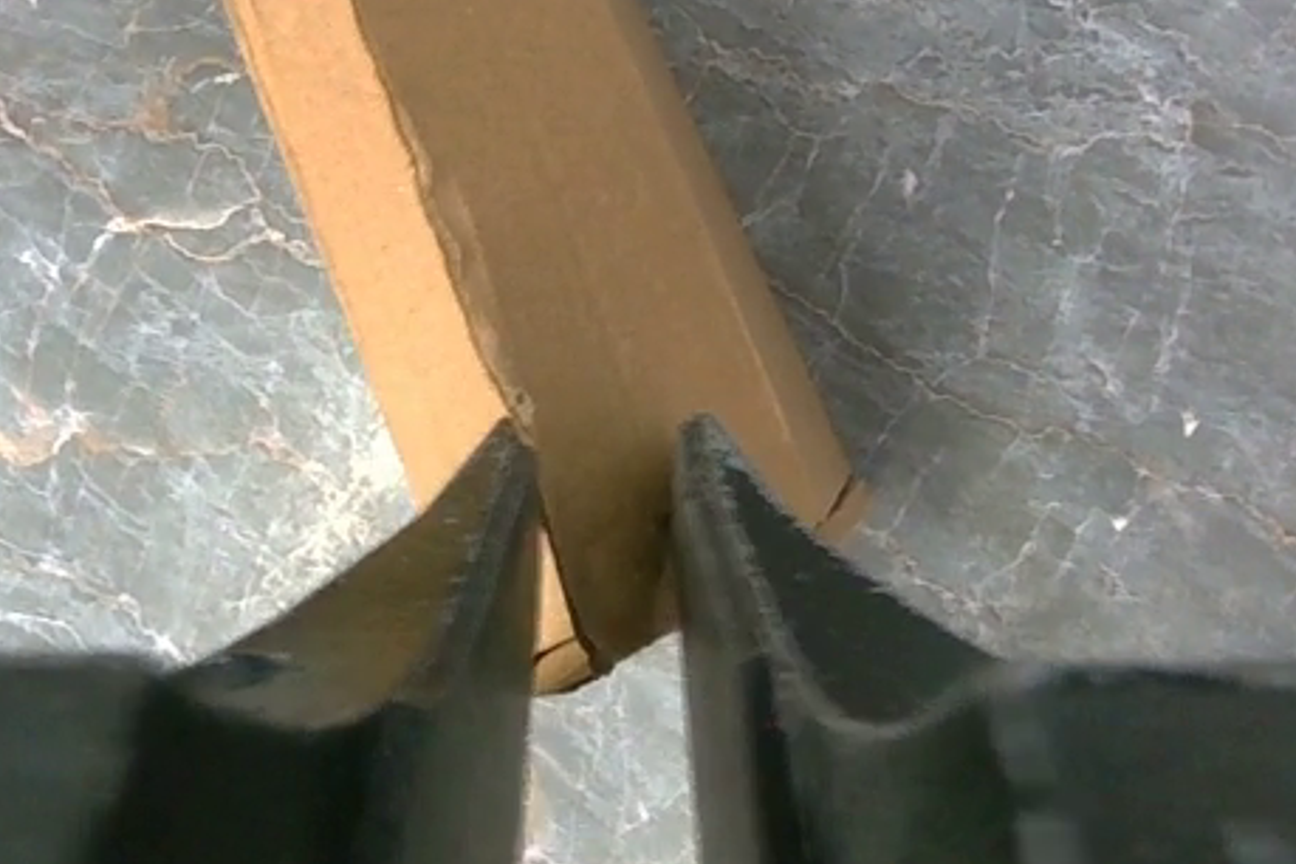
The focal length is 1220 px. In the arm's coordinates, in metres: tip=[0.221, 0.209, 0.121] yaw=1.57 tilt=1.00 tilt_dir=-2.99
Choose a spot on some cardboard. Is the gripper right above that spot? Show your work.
Cardboard: pixel (504, 170)
Spot straight below the gripper: (618, 436)
Error right in the image ~ -0.015 m
Error up in the image ~ 0.035 m
Image right, in the arm's axes = (cos(yaw), sin(yaw)) = (cos(1.57), sin(1.57)) = (0.001, 1.000)
Image up, in the arm's axes = (-sin(yaw), cos(yaw)) = (-1.000, 0.001)
Move = error right * image right + error up * image up = -0.015 * (0.001, 1.000) + 0.035 * (-1.000, 0.001) = (-0.035, -0.015) m
New position = tip + move = (0.221, 0.209) + (-0.035, -0.015) = (0.186, 0.194) m
Length of the move = sqrt((-0.035)**2 + (-0.015)**2) = 0.038 m
Lined up (within 0.02 m)? 0.038 >= 0.02, so no
